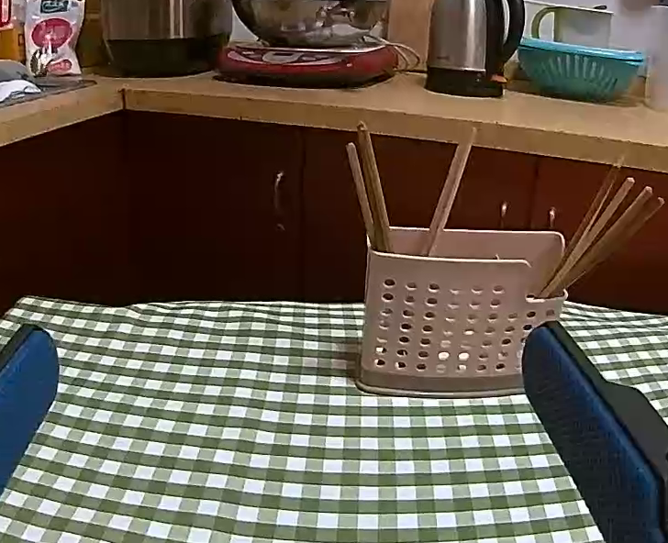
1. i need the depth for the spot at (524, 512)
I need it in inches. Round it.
16 inches
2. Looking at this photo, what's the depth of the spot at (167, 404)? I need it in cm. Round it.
49 centimeters
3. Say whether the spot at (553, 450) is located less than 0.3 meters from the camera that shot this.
no
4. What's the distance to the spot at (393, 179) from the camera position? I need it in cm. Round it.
86 centimeters
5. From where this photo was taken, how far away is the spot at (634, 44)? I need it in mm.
1122 millimeters
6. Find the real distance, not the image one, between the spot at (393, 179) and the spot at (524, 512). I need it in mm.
571 millimeters
